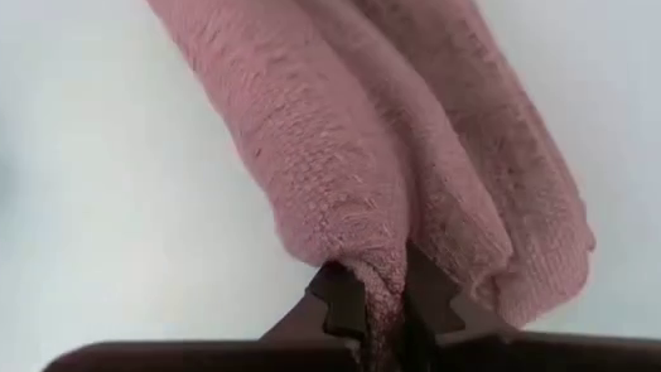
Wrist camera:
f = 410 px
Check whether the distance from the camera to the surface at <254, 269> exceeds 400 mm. no
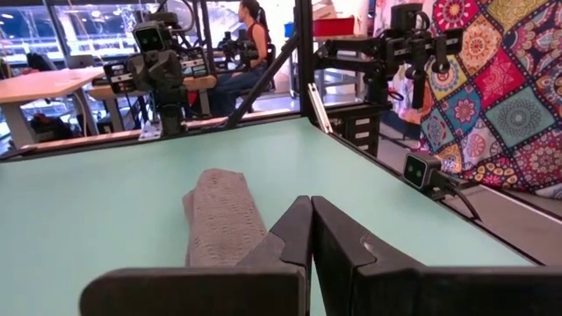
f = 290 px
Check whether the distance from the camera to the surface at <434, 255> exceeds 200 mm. yes
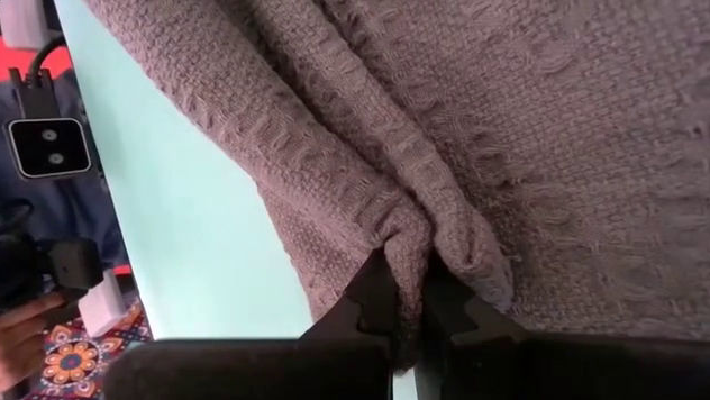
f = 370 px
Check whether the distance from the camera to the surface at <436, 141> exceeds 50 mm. yes
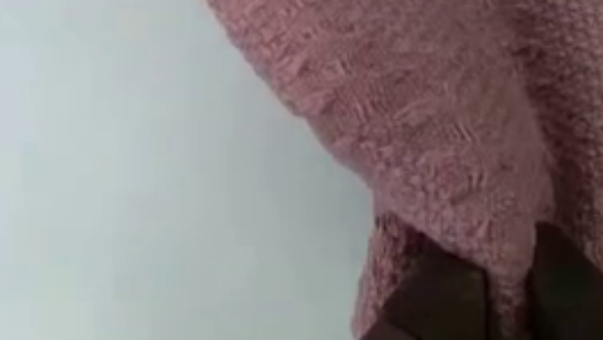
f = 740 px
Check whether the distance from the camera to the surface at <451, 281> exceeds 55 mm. yes
